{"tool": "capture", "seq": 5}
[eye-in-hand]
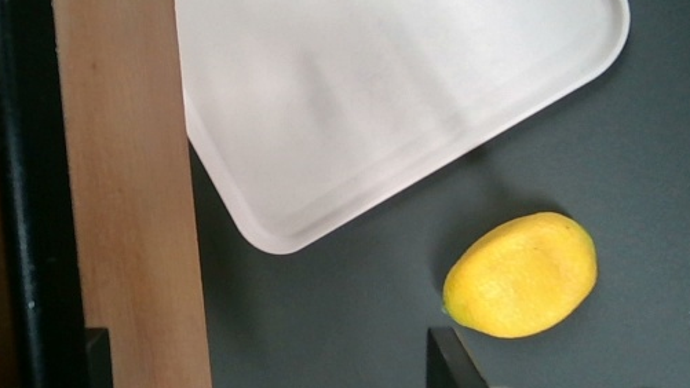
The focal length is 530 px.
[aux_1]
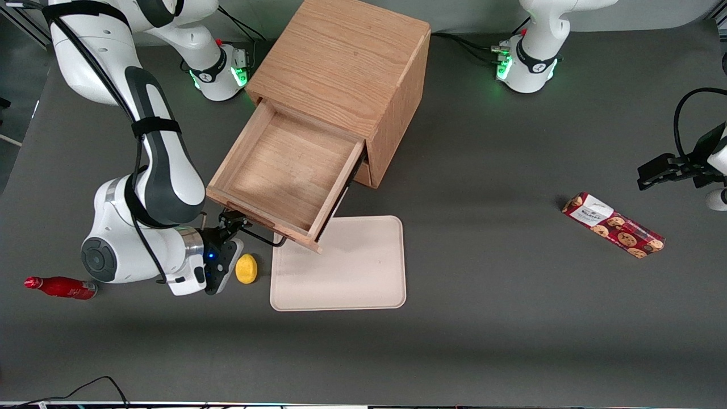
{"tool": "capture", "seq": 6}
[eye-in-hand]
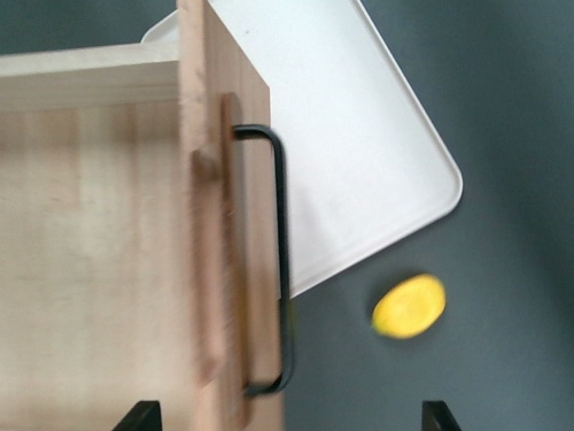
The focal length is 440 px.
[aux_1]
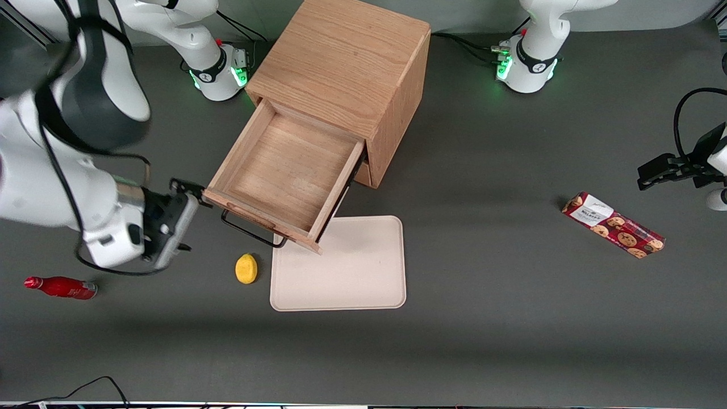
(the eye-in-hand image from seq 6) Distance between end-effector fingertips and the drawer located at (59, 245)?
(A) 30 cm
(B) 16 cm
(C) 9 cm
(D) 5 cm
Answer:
(A) 30 cm
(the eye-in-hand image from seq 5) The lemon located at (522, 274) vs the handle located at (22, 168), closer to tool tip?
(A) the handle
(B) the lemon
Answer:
(A) the handle
